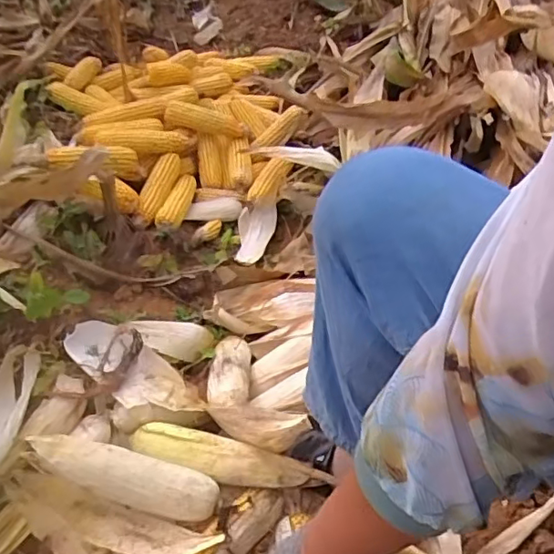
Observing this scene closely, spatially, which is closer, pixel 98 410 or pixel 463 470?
pixel 463 470

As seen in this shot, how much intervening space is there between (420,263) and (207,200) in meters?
0.860

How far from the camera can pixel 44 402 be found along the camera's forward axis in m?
0.697

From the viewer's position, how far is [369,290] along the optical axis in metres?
0.432

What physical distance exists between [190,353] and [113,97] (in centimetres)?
88.0

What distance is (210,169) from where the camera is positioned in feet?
4.361

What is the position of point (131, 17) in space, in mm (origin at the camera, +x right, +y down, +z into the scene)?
(-487, -869, 1849)

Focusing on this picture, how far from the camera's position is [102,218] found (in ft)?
3.473

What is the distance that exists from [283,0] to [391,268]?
2.181 meters

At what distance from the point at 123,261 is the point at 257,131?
1.682ft

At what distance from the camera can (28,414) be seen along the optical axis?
0.684m

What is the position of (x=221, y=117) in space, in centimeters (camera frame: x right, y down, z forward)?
(-12.8, -37.0, 129.1)

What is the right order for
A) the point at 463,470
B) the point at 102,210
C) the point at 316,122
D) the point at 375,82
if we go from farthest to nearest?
1. the point at 316,122
2. the point at 375,82
3. the point at 102,210
4. the point at 463,470

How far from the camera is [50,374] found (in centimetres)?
74.8

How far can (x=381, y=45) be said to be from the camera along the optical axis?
5.048ft

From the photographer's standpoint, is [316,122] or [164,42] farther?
[164,42]

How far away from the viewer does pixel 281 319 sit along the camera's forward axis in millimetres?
940

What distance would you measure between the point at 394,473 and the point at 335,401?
222 millimetres

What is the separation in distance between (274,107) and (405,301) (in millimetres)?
1175

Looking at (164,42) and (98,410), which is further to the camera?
(164,42)

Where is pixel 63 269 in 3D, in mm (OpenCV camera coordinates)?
(-367, -13, 955)

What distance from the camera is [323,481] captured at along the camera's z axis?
0.649 metres

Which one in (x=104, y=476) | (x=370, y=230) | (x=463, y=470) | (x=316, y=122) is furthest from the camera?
(x=316, y=122)
